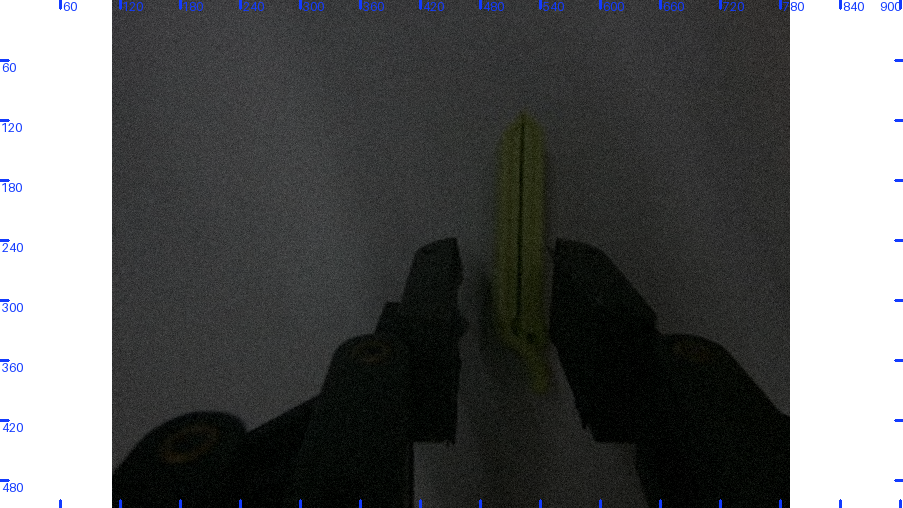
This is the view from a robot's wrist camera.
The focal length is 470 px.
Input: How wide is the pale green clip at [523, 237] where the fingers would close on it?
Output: roughly 1.2 centimeters
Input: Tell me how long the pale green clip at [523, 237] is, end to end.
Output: roughly 5.6 centimeters
